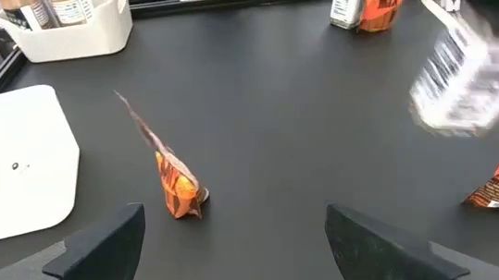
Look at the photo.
How far away is the red-orange sachet near column 187, row 194 from the hand's fingertips? Tell me briefly. 0.140 metres away.
